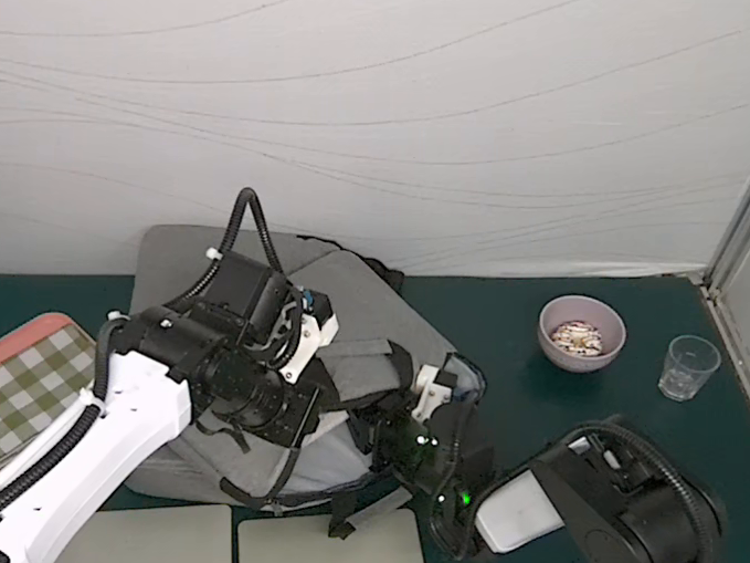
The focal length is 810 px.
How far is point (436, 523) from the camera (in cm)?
85.7
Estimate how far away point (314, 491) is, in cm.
92.1
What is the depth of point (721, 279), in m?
1.25
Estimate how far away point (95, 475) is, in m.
0.51
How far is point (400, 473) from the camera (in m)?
0.91
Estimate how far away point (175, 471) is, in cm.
94.4
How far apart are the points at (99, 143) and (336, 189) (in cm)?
32.9
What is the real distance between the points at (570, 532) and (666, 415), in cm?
56.4
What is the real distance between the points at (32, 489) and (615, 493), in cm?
42.4
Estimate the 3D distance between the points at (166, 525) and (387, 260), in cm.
52.7
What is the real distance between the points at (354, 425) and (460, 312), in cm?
26.2
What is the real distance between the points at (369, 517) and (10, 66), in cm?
70.0
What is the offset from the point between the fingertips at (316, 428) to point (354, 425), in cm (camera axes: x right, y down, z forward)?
4.6, 0.8, 12.3
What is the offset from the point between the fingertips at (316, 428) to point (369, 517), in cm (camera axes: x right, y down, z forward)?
6.3, 11.3, 10.8
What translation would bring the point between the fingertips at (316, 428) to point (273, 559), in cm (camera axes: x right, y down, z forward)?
-4.8, 15.8, 9.3
